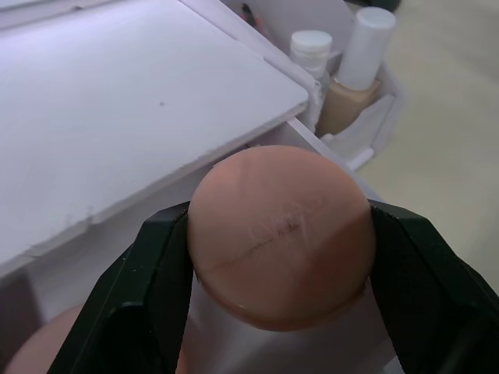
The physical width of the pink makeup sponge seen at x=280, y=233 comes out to 0.050 meters.
